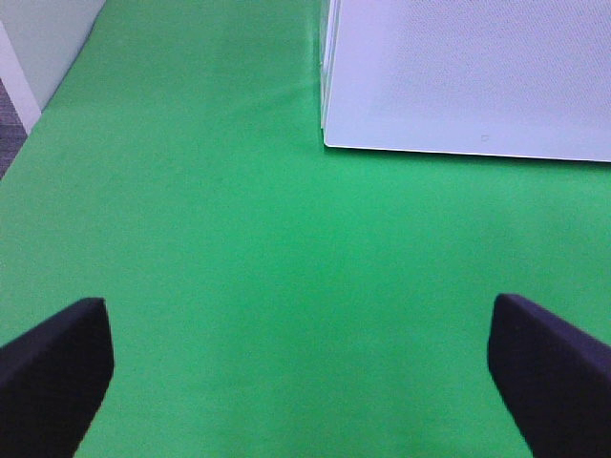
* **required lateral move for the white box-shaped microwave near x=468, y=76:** Right
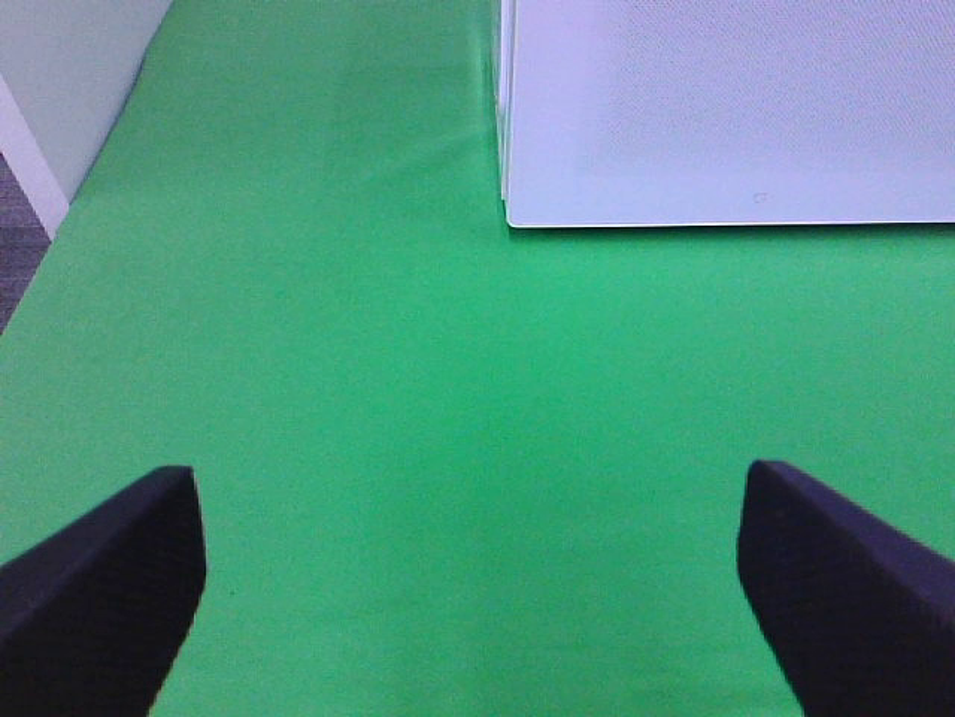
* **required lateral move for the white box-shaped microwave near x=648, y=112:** Right
